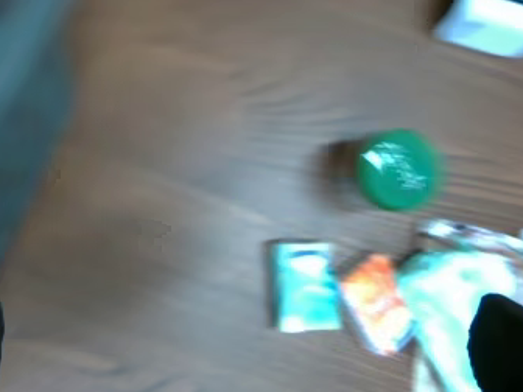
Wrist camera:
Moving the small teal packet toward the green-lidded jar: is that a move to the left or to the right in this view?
right
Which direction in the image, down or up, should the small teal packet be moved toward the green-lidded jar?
up
